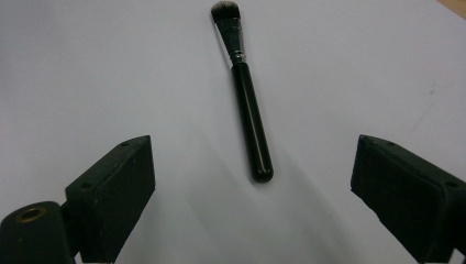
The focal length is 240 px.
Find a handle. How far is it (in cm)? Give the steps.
Location: (254, 134)
Edges: (243, 124), (261, 120)
Size in pixels = √((261 − 243)² + (124 − 120)²) = 18 px
Actual size ≈ 1.0 cm
Depth = focal length × actual size ÷ size in pixels = 240 × 1.0 ÷ 18 = 13.3 cm
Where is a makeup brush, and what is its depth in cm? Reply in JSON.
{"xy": [223, 13], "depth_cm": 17.4}
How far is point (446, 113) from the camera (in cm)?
15.8
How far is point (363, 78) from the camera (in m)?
0.167
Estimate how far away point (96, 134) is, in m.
0.131
